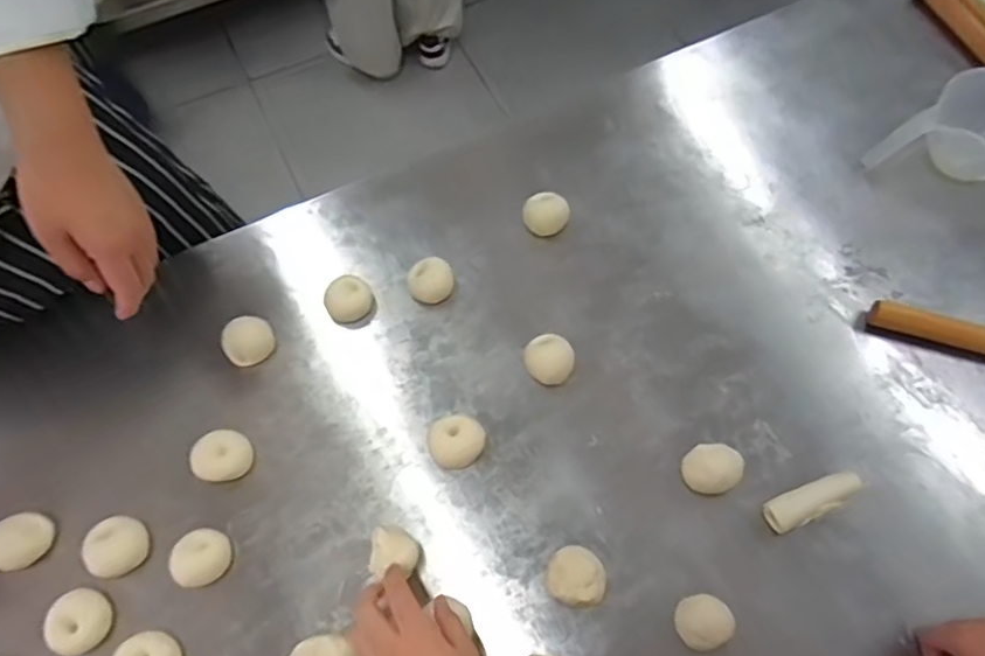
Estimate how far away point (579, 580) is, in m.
0.557
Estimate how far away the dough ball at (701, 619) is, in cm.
55.7
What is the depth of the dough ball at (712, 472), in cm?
60.5
